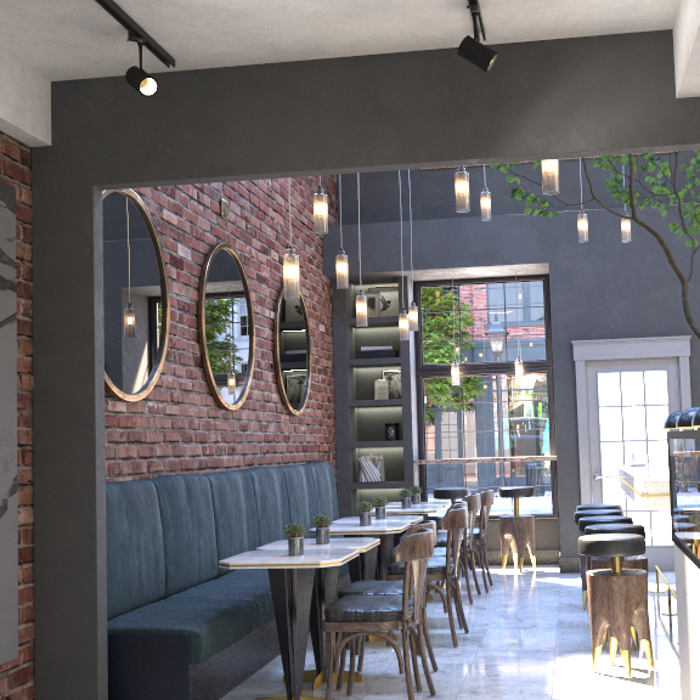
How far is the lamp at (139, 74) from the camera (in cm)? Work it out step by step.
Edges: (130, 35), (149, 96)
Actual size: about 26.0 cm
Size in the image = sqrt((149 - 130)^2 + (96 - 35)^2) = 64 px
Focal length: about 1080 px
Distance = focal length * actual size / size in the image = 1080 * 26.0 / 64 = 438.8 cm
